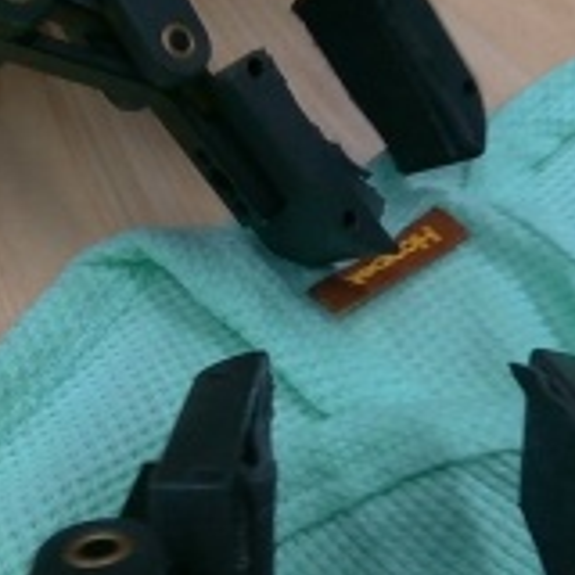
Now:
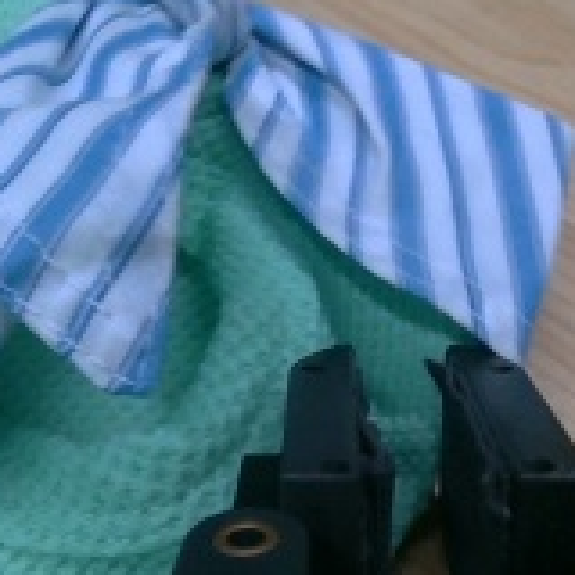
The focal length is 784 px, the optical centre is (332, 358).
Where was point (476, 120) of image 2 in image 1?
out of view
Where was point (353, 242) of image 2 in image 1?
out of view
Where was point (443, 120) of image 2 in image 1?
out of view
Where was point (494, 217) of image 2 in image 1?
out of view
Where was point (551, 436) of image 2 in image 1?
on the gripper
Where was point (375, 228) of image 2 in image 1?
out of view
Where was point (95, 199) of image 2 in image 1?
out of view
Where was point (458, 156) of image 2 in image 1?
out of view
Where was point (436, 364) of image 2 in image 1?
on the gripper
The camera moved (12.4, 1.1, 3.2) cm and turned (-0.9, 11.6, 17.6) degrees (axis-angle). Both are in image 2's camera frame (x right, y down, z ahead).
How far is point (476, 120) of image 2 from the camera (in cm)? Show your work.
Match in image 1: out of view, so can't triangulate
Estimated depth: about 10.4 cm
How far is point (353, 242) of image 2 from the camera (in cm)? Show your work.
Match in image 1: out of view, so can't triangulate
Estimated depth: about 9.7 cm
